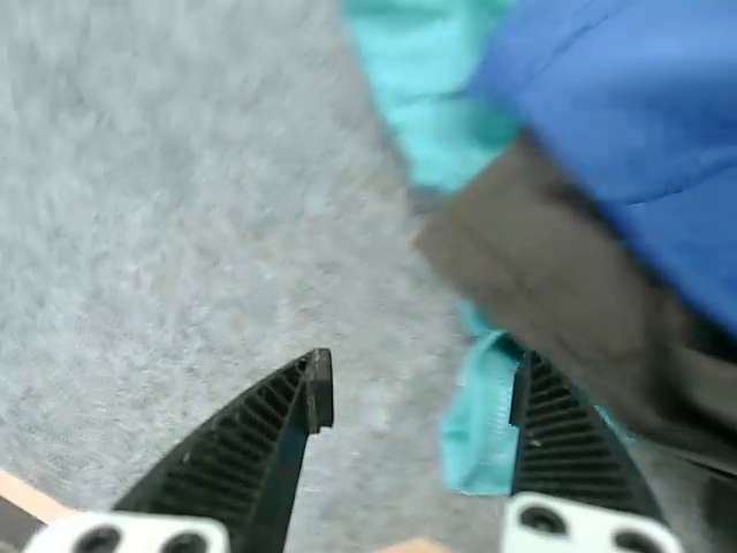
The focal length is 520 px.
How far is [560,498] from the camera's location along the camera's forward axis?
0.261 ft

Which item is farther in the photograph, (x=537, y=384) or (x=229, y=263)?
(x=229, y=263)

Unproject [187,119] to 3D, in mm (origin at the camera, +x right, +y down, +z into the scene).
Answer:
(-71, -64, 221)

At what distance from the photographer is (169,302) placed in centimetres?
23.2

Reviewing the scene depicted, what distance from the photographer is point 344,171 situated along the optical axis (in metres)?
0.220

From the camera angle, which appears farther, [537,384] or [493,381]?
[493,381]

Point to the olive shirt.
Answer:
(553,300)

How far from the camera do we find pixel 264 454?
9.4 cm

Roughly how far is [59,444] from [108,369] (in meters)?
0.046

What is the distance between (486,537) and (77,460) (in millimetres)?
194

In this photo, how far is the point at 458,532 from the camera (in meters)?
0.242

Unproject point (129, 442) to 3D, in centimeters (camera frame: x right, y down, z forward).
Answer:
(-10.5, 7.9, 24.4)

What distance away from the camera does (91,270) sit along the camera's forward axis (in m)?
0.232

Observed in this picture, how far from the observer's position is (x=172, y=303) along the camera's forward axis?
0.232 m

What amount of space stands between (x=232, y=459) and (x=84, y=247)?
17.6 centimetres

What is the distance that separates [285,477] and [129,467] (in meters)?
0.180

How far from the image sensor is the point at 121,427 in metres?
0.243
